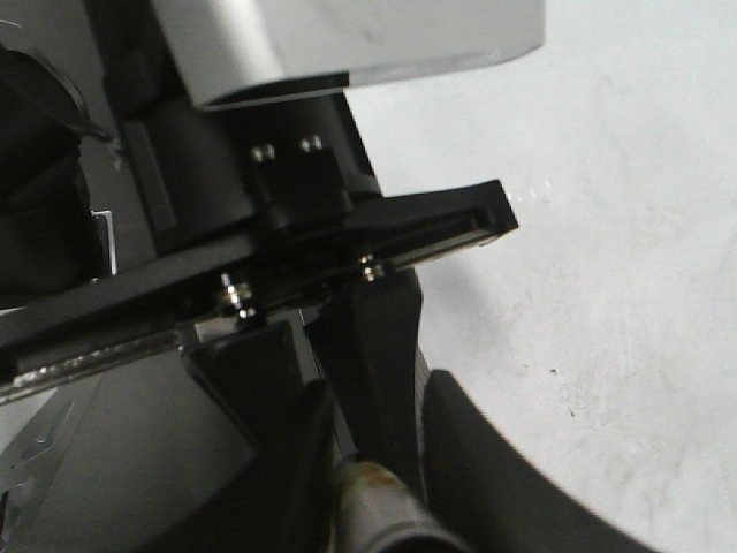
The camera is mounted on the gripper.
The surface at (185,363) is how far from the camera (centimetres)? 13 centimetres
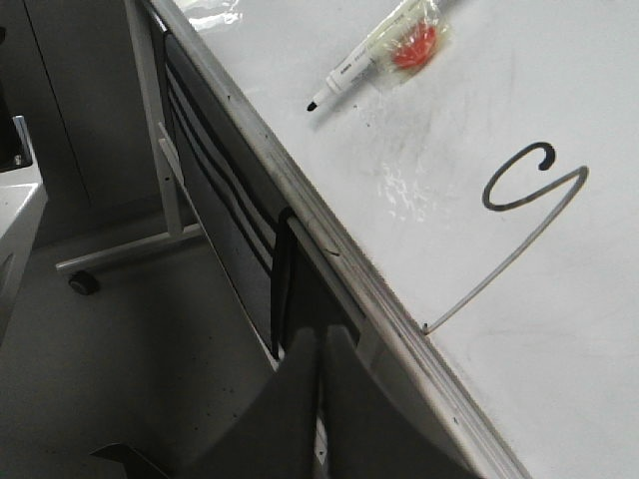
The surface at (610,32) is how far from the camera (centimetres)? 23 centimetres
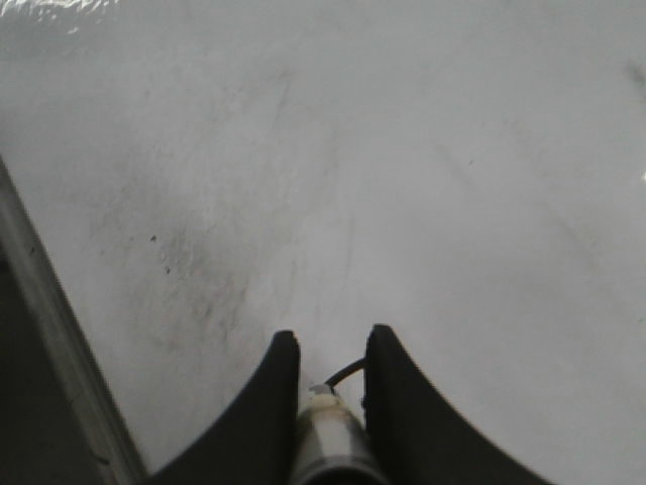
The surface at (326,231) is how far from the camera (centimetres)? 20 centimetres
